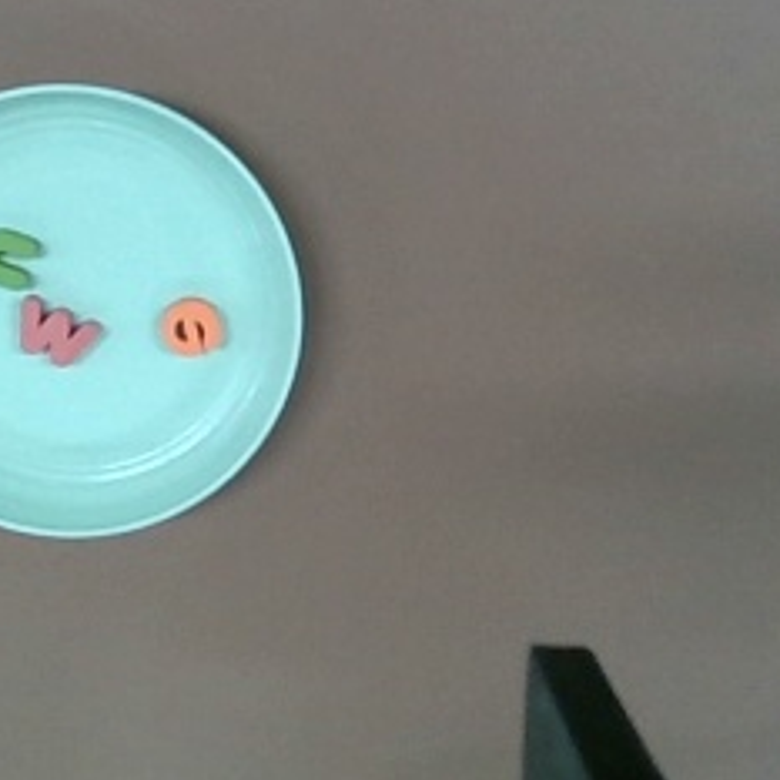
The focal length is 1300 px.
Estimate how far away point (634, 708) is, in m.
0.603
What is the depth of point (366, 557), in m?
0.592
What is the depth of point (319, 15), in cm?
54.6
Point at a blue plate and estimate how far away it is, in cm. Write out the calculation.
Location: (148, 215)
Edge pixels: (66, 85), (66, 537)
Size in the image = 537 - 85 = 452 px
Actual size ≈ 19.9 cm
Depth = focal length × actual size / size in the image = 1300 × 19.9 / 452 = 57.2 cm
